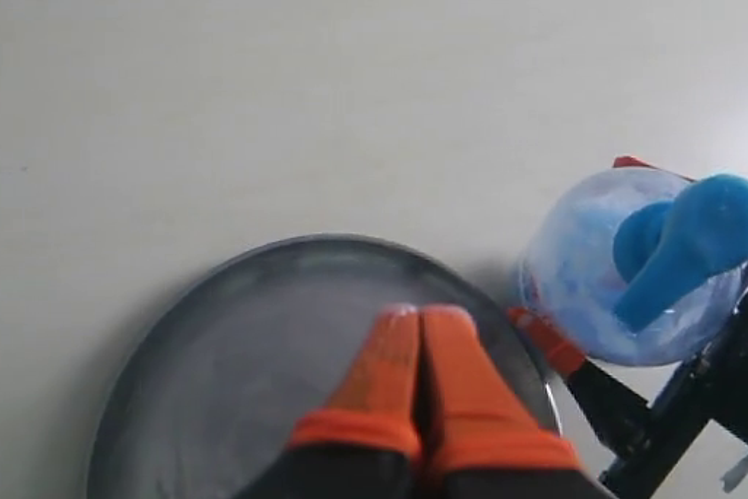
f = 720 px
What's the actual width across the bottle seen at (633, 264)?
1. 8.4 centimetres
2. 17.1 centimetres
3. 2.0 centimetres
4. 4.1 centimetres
1
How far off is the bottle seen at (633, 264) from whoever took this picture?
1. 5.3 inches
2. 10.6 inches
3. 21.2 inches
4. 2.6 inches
2
